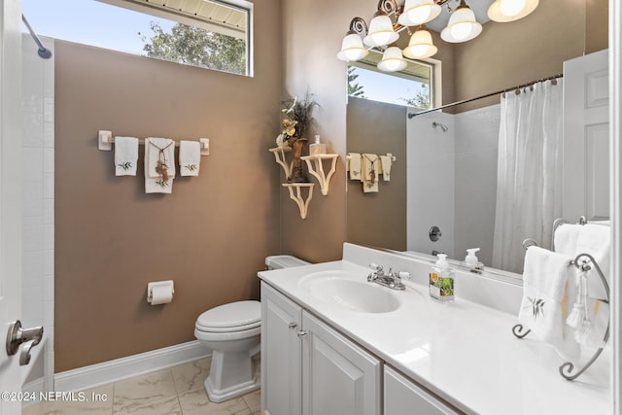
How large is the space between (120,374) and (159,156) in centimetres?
148

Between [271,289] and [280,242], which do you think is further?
[280,242]

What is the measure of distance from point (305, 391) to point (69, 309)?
5.51ft

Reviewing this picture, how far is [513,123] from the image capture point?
118 centimetres

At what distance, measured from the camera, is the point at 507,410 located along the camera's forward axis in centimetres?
62

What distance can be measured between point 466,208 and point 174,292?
6.55 ft

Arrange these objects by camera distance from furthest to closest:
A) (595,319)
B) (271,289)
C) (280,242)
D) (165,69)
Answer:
1. (280,242)
2. (165,69)
3. (271,289)
4. (595,319)

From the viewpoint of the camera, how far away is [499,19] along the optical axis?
1.21 meters

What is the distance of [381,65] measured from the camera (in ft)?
5.76

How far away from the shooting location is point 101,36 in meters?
2.12

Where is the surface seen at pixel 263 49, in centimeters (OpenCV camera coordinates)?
(-39, -131, 265)

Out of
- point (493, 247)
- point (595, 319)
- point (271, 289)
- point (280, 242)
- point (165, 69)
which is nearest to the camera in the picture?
point (595, 319)

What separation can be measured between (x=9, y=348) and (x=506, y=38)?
1.73 m

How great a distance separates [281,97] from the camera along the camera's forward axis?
271cm

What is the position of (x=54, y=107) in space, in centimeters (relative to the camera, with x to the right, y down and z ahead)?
(-154, -60, 193)

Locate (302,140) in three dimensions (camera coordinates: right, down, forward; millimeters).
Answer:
(-58, -471, 2252)

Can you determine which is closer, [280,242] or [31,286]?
[31,286]

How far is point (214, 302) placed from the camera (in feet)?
8.04

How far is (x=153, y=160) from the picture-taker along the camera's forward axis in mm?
2141

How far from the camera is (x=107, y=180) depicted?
2096 millimetres

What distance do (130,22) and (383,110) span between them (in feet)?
6.24

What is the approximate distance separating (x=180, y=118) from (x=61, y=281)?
1.30 m
